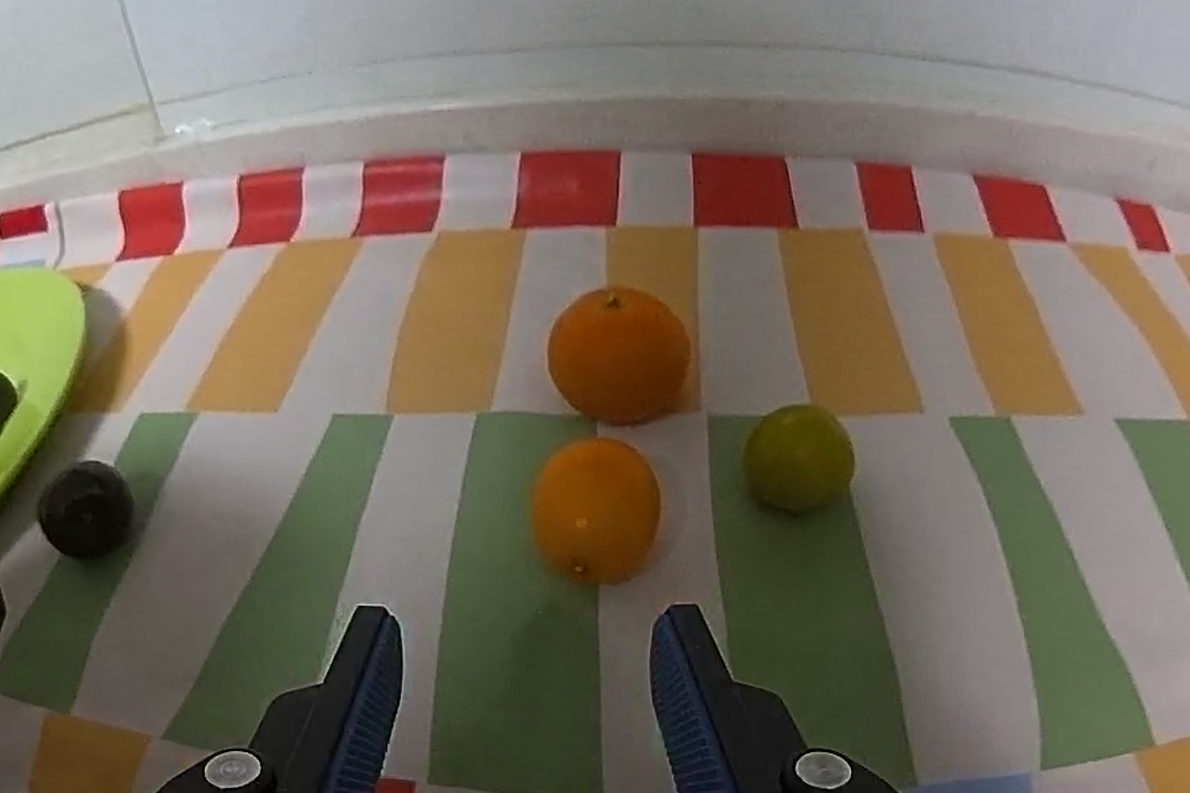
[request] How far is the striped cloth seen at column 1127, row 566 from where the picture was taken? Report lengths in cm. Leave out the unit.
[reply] 16.5
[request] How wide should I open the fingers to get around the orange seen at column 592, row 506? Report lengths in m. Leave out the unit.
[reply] 0.031
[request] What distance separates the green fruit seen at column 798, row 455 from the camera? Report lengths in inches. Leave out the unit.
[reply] 7.3
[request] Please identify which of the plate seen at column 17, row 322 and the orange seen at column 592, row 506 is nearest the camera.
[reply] orange
